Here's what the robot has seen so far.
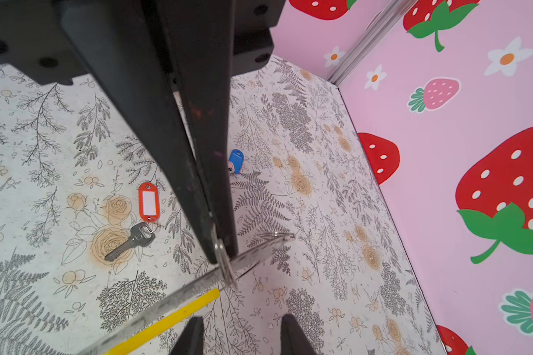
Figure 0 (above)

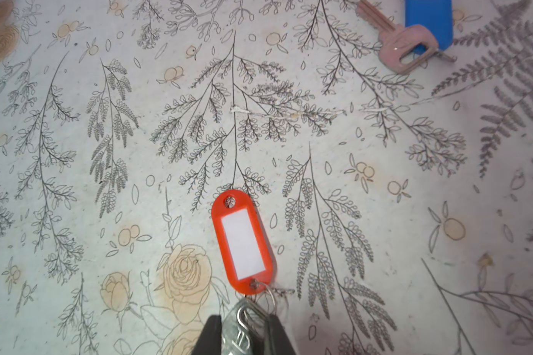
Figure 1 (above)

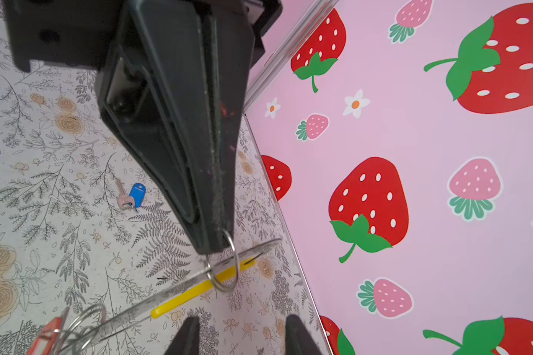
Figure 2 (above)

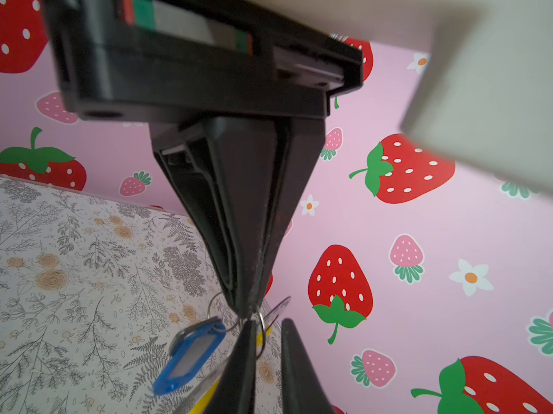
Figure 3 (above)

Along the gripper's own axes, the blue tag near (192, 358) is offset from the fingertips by 1.4 inches left, 1.0 inches down and 0.3 inches forward.
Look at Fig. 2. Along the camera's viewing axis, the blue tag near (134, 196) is 16.7 inches out.
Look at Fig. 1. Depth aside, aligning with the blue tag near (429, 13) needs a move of 4.1 inches right and 4.0 inches up.
